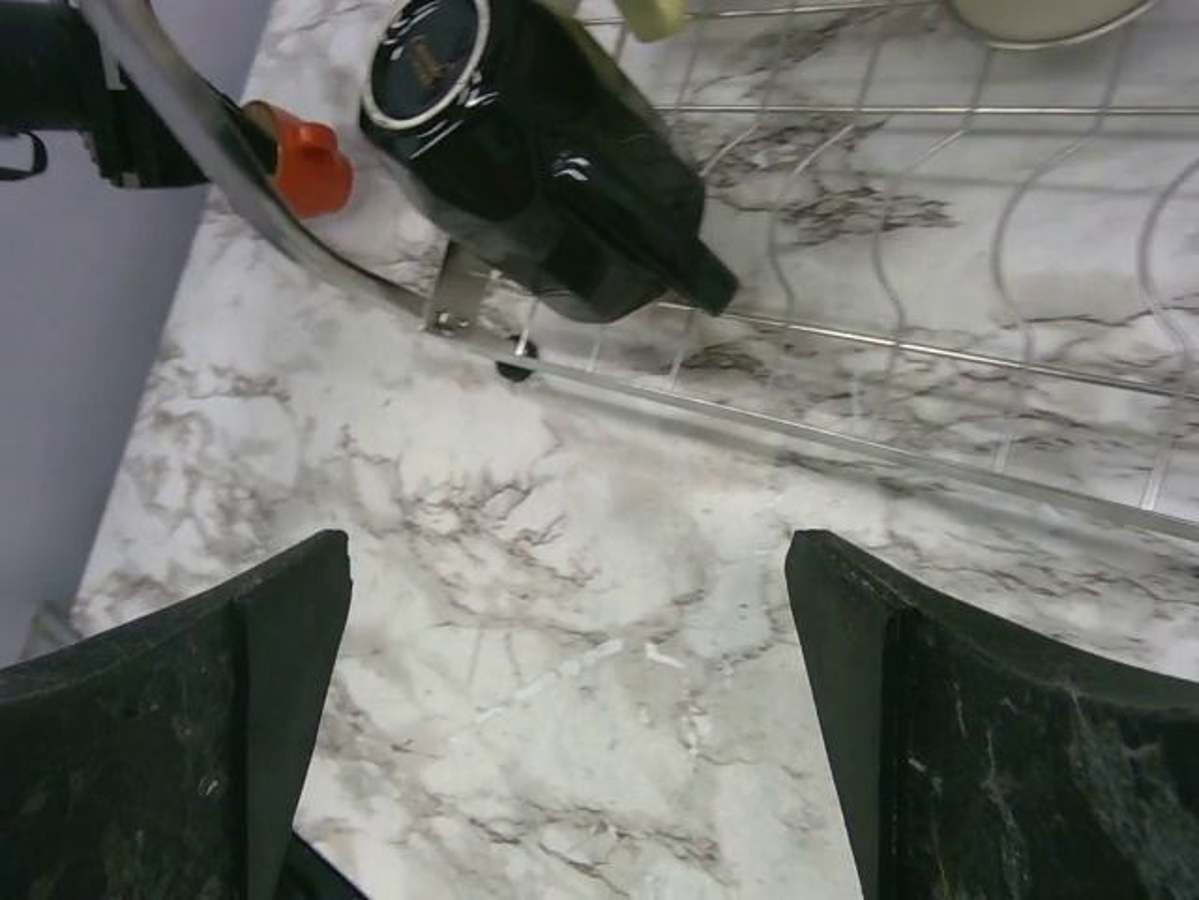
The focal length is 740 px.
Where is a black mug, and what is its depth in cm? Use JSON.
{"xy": [521, 141], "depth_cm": 20.8}
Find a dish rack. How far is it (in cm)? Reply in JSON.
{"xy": [1059, 404], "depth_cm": 25.3}
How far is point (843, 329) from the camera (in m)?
0.297
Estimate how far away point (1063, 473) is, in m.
0.249
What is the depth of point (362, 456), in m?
0.430
